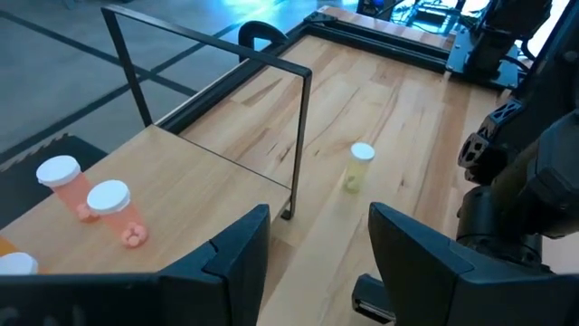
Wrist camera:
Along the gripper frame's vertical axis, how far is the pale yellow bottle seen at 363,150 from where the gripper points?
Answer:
In the gripper's frame, the vertical correction needed to align with the pale yellow bottle seen at 363,150 is 40 mm down.
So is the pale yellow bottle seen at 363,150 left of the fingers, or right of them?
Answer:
In the photo, the pale yellow bottle seen at 363,150 is found to the right of the gripper.
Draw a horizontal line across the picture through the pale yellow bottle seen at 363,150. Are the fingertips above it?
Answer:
No.
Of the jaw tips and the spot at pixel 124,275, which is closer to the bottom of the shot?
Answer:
The spot at pixel 124,275 is closer to the bottom edge than the jaw tips.
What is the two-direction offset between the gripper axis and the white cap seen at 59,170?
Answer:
The alignment correction needed for the white cap seen at 59,170 in gripper coordinates is 188 mm left and 23 mm down.
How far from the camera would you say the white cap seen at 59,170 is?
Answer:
Along the camera's viewing axis, the white cap seen at 59,170 is 220 mm out.
